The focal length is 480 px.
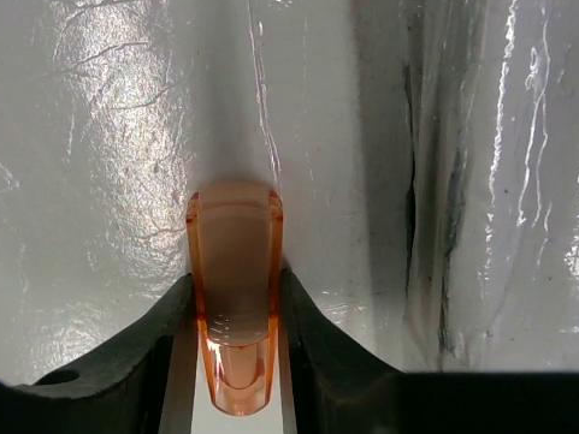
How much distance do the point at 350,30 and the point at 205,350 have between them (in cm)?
9.8

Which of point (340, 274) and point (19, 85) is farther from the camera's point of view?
point (340, 274)

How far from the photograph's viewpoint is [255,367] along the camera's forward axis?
144 millimetres

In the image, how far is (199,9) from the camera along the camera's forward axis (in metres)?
0.100

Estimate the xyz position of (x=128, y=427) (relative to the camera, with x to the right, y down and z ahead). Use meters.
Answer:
(-0.021, 0.027, 0.060)

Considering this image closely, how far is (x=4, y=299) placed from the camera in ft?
0.454

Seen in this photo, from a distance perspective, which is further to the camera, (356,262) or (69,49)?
(356,262)

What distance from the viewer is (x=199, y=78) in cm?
10.7

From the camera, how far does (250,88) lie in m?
0.109

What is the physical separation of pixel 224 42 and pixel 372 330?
0.297 feet

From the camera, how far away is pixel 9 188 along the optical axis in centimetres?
12.1

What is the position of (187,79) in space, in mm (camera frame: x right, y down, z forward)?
(-23, -31, 107)

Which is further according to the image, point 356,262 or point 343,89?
point 356,262

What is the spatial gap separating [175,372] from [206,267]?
3.9cm

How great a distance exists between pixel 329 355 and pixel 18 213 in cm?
9.4

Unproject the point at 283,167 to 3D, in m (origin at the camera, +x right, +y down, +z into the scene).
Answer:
(-0.002, -0.012, 0.119)

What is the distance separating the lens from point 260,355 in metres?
0.143

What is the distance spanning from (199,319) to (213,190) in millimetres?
39

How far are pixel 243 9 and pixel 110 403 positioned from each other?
0.268ft

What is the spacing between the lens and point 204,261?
0.126 metres

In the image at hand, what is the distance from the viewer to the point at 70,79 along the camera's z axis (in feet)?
0.351
